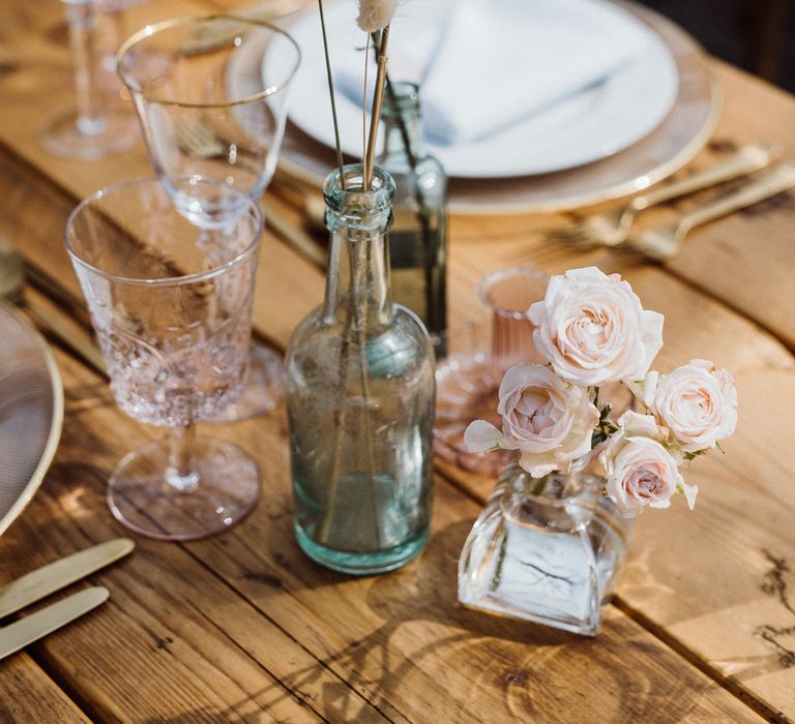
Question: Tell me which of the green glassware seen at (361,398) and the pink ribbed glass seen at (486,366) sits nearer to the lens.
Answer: green glassware

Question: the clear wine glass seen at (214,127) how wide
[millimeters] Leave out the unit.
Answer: 74

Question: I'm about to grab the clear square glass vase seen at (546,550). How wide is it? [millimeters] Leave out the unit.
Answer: 79

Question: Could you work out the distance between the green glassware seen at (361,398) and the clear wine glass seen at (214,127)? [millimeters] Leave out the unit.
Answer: 212

